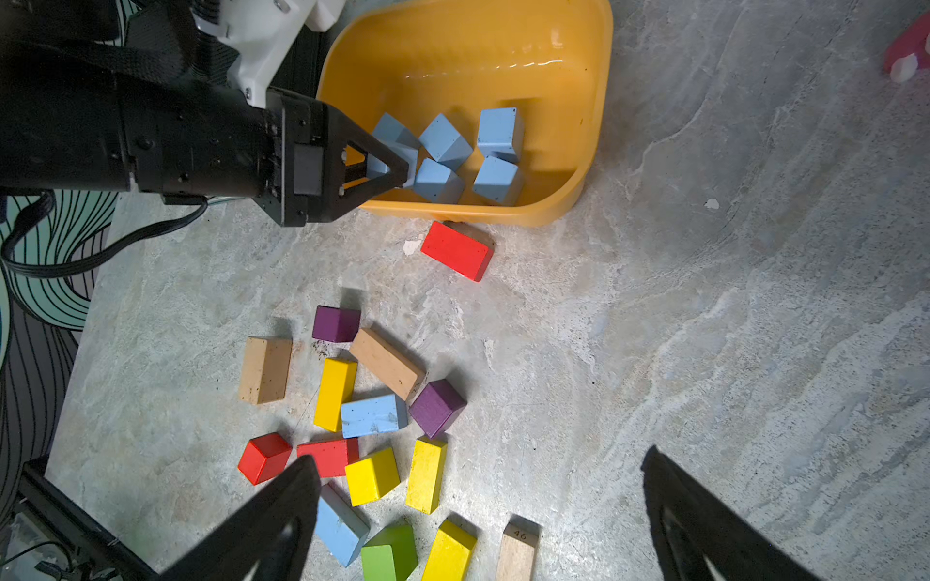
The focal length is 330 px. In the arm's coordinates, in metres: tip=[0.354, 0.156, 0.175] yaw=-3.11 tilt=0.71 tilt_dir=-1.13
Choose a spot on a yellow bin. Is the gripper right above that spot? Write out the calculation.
Yellow bin: at (424, 59)
Spot straight below the gripper: (547, 397)
Offset right in the image: about -0.105 m
Offset up in the image: about 0.295 m
Image right, in the arm's axes = (cos(yaw), sin(yaw)) = (cos(-3.11), sin(-3.11)) = (-1.000, -0.032)
Image up, in the arm's axes = (-sin(yaw), cos(yaw)) = (0.032, -1.000)
Move = offset right * image right + offset up * image up = -0.105 * (-1.000, -0.032) + 0.295 * (0.032, -1.000) = (0.114, -0.292) m
Goal = tip + move = (0.354, 0.156) + (0.114, -0.292) = (0.468, -0.136) m
Length of the move = sqrt(0.114^2 + (-0.292)^2) = 0.313 m
Lined up (within 0.02 m)? 0.313 >= 0.02, so no
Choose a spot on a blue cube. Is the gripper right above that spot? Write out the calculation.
Blue cube: at (502, 122)
Spot straight below the gripper: (547, 397)
Offset right in the image: about -0.025 m
Offset up in the image: about 0.204 m
Image right, in the arm's axes = (cos(yaw), sin(yaw)) = (cos(-3.11), sin(-3.11)) = (-1.000, -0.032)
Image up, in the arm's axes = (-sin(yaw), cos(yaw)) = (0.032, -1.000)
Move = offset right * image right + offset up * image up = -0.025 * (-1.000, -0.032) + 0.204 * (0.032, -1.000) = (0.032, -0.203) m
Goal = tip + move = (0.354, 0.156) + (0.032, -0.203) = (0.386, -0.047) m
Length of the move = sqrt(0.032^2 + (-0.203)^2) = 0.206 m
Lined up (within 0.02 m)? 0.206 >= 0.02, so no
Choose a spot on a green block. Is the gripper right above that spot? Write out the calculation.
Green block: at (389, 553)
Spot straight below the gripper: (547, 397)
Offset right in the image: about -0.123 m
Offset up in the image: about -0.113 m
Image right, in the arm's axes = (cos(yaw), sin(yaw)) = (cos(-3.11), sin(-3.11)) = (-1.000, -0.032)
Image up, in the arm's axes = (-sin(yaw), cos(yaw)) = (0.032, -1.000)
Move = offset right * image right + offset up * image up = -0.123 * (-1.000, -0.032) + (-0.113) * (0.032, -1.000) = (0.119, 0.117) m
Goal = tip + move = (0.354, 0.156) + (0.119, 0.117) = (0.473, 0.273) m
Length of the move = sqrt(0.119^2 + 0.117^2) = 0.167 m
Lined up (within 0.02 m)? 0.167 >= 0.02, so no
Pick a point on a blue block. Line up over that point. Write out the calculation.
Blue block: at (376, 414)
Spot straight below the gripper: (547, 397)
Offset right in the image: about -0.148 m
Offset up in the image: about -0.019 m
Image right, in the arm's axes = (cos(yaw), sin(yaw)) = (cos(-3.11), sin(-3.11)) = (-1.000, -0.032)
Image up, in the arm's axes = (-sin(yaw), cos(yaw)) = (0.032, -1.000)
Move = offset right * image right + offset up * image up = -0.148 * (-1.000, -0.032) + (-0.019) * (0.032, -1.000) = (0.147, 0.024) m
Goal = tip + move = (0.354, 0.156) + (0.147, 0.024) = (0.501, 0.180) m
Length of the move = sqrt(0.147^2 + 0.024^2) = 0.149 m
Lined up before moving (within 0.02 m)? 0.149 >= 0.02, so no
